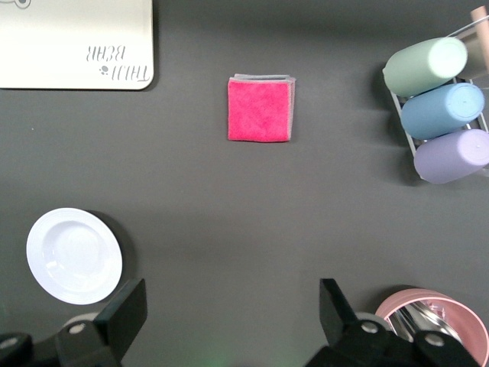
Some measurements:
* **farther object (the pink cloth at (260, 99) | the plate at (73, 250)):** the plate
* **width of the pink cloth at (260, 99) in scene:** 12.2 cm
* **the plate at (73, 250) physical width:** 22.3 cm
